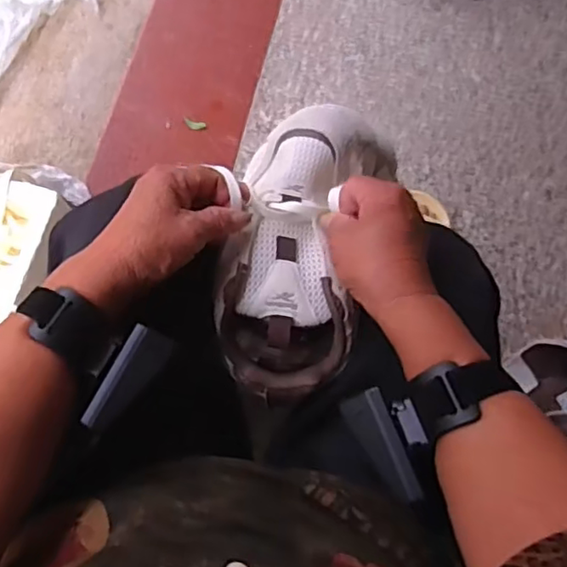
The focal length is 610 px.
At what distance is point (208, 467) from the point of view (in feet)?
1.336

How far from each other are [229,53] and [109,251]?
0.727 meters

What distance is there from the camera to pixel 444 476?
36.5 centimetres

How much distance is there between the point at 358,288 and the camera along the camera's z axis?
41.1 centimetres

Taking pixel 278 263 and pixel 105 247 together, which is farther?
pixel 278 263

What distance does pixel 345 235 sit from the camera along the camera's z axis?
420 mm

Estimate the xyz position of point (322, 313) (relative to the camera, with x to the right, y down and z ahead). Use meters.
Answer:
(0.026, 0.020, 0.452)

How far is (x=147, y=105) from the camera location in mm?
946

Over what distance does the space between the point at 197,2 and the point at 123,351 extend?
2.668 ft

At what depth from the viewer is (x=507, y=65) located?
1073 millimetres

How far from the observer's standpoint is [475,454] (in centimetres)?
35.2

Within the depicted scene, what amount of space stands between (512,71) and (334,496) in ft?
2.969

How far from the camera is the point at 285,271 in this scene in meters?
0.450

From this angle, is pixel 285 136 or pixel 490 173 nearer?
pixel 285 136

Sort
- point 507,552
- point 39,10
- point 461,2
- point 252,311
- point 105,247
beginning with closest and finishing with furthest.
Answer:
point 507,552
point 105,247
point 252,311
point 39,10
point 461,2

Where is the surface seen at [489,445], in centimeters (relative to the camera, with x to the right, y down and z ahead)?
(10.7, 8.4, 35.1)

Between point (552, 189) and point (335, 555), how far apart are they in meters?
0.821

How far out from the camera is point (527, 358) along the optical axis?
0.920 meters

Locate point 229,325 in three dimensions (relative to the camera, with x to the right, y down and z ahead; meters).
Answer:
(-0.041, 0.030, 0.457)

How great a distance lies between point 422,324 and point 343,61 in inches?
29.74

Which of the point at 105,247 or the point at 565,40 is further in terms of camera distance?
the point at 565,40

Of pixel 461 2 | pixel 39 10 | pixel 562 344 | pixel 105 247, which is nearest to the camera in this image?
pixel 105 247

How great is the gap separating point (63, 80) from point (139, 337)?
0.748 m
